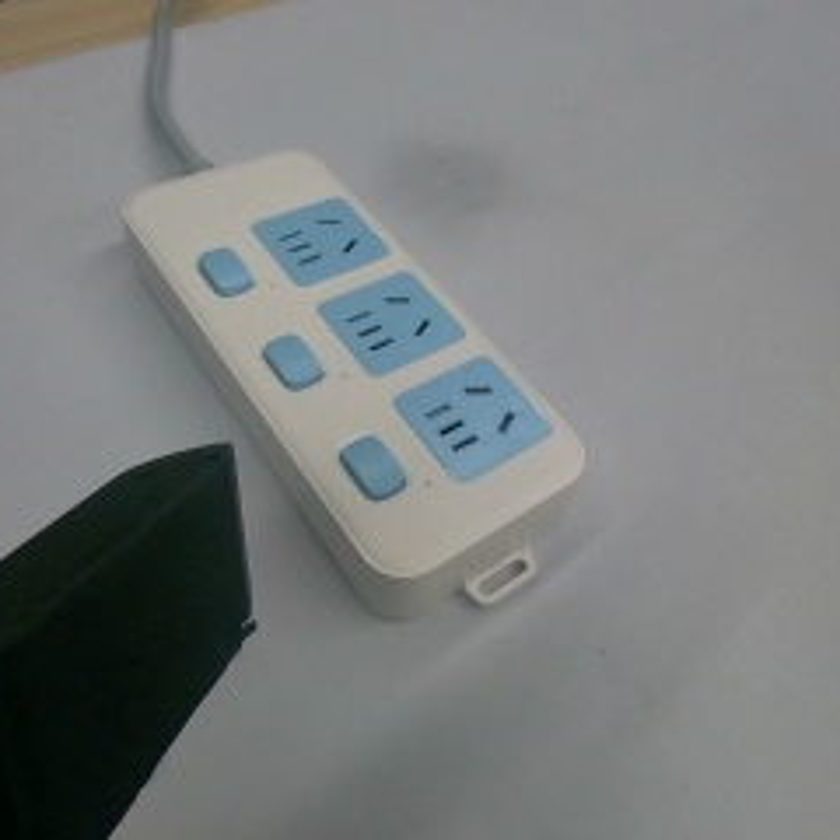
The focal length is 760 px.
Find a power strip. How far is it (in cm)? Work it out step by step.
Position in the image: (418, 446)
Edge pixels: (257, 439), (454, 305)
Span in pixels = √((454 - 257)² + (439 - 305)²) = 238 px
Real span ≈ 7.2 cm
Distance = focal length × real span / span in pixels = 760 × 7.2 / 238 = 23.0 cm
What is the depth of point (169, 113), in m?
0.313
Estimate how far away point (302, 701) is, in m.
0.192
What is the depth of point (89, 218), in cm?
27.5
